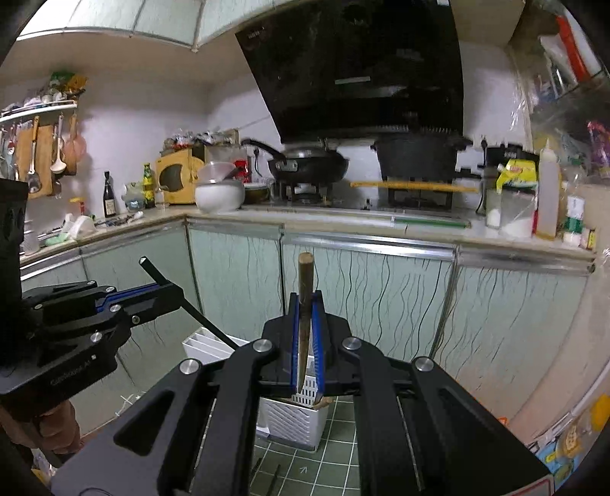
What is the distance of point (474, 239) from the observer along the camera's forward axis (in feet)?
1.30

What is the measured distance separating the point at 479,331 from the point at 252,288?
2.215 ft

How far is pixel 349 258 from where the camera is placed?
1.827ft

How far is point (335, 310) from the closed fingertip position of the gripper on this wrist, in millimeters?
512

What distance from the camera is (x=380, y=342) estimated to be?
1.857ft

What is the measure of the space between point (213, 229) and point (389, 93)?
2.800ft

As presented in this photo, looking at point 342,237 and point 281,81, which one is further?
point 281,81

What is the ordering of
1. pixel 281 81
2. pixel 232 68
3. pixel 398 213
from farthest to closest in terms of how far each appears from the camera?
pixel 232 68, pixel 281 81, pixel 398 213

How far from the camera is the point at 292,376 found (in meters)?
0.07

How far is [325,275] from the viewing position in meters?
0.60

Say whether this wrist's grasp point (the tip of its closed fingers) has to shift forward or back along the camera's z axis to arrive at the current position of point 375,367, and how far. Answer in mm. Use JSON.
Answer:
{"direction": "back", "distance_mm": 63}

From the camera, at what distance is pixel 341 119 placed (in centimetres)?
94.8

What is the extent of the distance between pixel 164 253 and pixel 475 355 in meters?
1.05

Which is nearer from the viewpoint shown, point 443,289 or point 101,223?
point 443,289

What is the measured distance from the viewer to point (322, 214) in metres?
0.64

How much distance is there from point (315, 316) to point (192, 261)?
35.92 inches

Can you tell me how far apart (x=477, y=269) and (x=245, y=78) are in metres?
1.57

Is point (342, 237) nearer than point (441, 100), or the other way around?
point (342, 237)

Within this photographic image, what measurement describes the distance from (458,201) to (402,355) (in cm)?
68.3

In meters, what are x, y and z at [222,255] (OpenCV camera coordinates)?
(-0.276, 0.039, 0.779)

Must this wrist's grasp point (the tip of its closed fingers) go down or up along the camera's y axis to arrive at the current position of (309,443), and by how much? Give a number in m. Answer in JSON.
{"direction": "down", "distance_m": 0.282}

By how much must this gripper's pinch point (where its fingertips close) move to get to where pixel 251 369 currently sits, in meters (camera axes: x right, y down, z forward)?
(-0.018, 0.004, -0.062)

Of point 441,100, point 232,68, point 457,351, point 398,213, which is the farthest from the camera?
point 232,68

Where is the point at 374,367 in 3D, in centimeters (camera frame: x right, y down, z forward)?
(2.4, 4.1, 6.7)

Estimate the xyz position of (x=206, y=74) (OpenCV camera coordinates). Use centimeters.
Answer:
(-63.5, -112.4, 115.4)

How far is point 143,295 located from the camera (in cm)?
11.8

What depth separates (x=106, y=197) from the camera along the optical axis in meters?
0.90
